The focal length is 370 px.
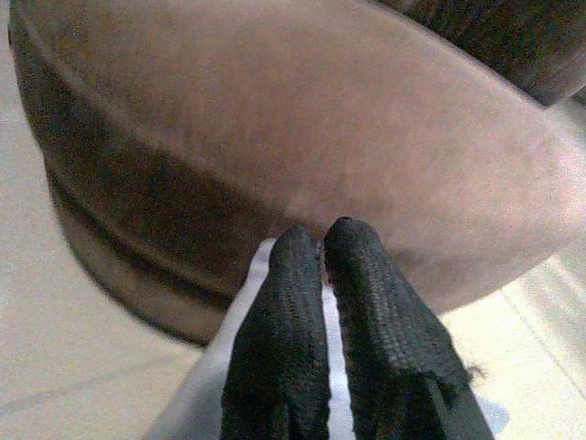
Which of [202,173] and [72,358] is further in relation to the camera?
[72,358]

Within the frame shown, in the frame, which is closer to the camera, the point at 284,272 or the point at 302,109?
the point at 284,272

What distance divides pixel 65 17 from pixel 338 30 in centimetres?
25.7

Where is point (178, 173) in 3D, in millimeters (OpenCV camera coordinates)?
(-87, -37, 270)

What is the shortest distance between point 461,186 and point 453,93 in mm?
142

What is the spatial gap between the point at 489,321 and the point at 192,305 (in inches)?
27.93

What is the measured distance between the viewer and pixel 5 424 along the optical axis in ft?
1.400

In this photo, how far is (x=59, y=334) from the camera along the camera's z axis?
1.641 ft

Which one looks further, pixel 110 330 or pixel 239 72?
pixel 110 330

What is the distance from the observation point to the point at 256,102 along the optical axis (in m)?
0.279

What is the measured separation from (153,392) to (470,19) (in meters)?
0.795

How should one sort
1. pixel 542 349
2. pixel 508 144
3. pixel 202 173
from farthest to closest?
pixel 542 349 > pixel 508 144 > pixel 202 173

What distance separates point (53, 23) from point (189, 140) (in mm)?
157

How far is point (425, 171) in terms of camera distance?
31.1 cm

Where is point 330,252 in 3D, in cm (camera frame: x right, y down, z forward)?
(0.8, 0.7, 8.8)

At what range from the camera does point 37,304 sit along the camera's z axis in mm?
514

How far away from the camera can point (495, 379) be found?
2.456ft

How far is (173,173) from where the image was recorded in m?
0.271

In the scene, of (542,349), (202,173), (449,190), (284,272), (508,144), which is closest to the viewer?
(284,272)

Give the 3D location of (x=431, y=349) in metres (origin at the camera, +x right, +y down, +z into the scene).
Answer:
(0.021, 0.020, 0.059)

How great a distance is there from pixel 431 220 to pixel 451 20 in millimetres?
550

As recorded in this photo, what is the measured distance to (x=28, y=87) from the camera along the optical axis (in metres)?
0.300

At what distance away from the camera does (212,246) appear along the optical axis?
1.022ft
